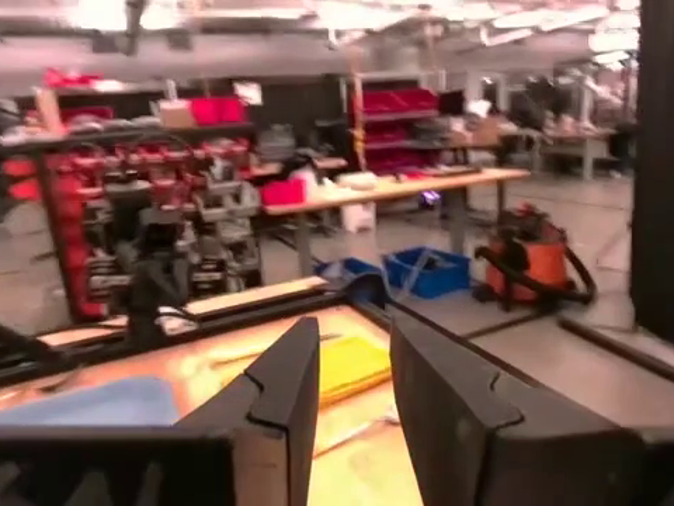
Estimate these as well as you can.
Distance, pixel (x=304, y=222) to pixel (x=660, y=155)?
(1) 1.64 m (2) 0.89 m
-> 1
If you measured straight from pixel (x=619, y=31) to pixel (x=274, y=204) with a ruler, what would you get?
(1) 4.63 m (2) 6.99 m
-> 1
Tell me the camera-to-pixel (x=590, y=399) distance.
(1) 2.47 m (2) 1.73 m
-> 2
